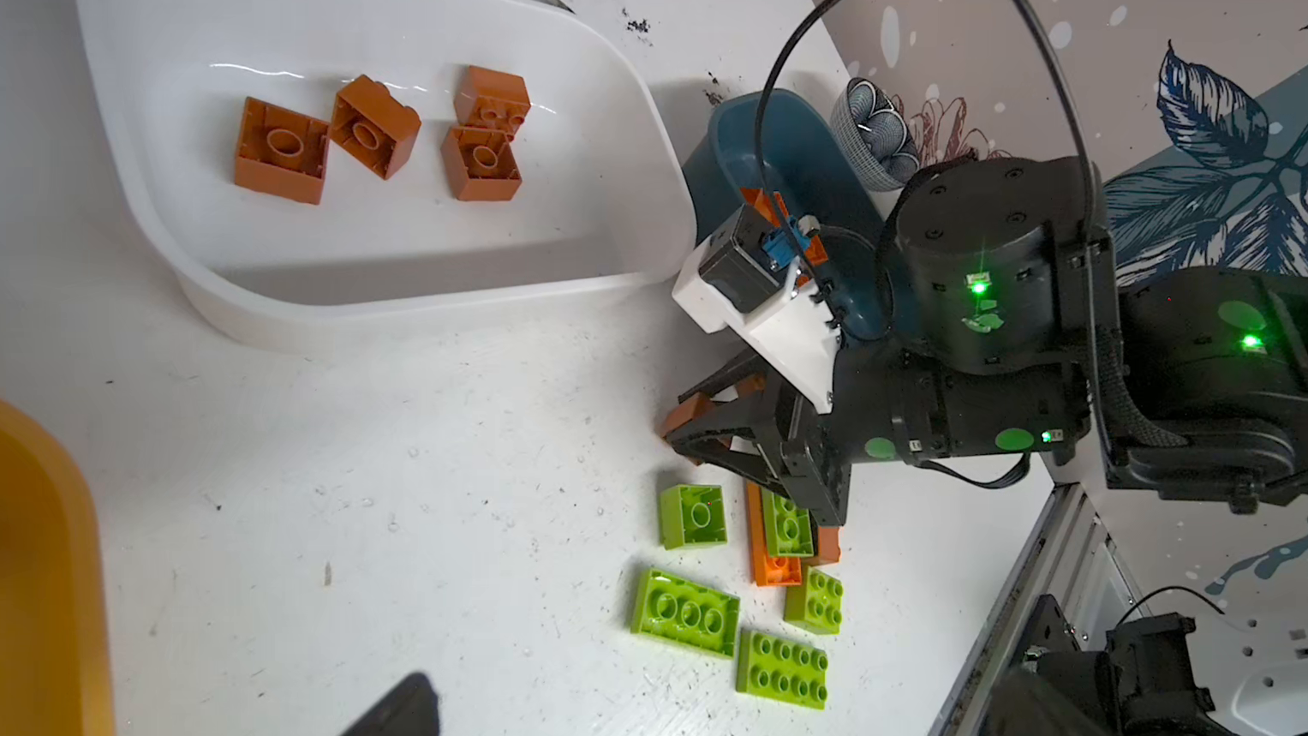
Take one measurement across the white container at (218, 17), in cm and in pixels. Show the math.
Real size ≈ 24.8 cm
Edge pixels: (112, 152), (637, 76)
Apparent size = √((637 − 112)² + (152 − 76)²) = 530 px
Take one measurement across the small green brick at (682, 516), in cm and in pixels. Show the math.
Real size ≈ 3.9 cm
Edge pixels: (659, 518), (724, 513)
Apparent size = √((724 − 659)² + (518 − 513)²) = 65 px
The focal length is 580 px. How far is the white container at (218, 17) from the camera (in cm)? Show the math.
Depth = focal length × real size / apparent size = 580 × 24.8 / 530 = 27.1 cm
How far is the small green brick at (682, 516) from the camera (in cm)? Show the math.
Depth = focal length × real size / apparent size = 580 × 3.9 / 65 = 34.8 cm
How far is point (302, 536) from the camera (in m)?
0.234
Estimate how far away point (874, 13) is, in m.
0.743
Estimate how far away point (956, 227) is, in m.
0.210
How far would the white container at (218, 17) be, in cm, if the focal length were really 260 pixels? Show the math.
Depth = focal length × real size / apparent size = 260 × 24.8 / 530 = 12.2 cm
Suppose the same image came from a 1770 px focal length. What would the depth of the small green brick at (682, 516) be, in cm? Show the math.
Depth = focal length × real size / apparent size = 1770 × 3.9 / 65 = 106.2 cm
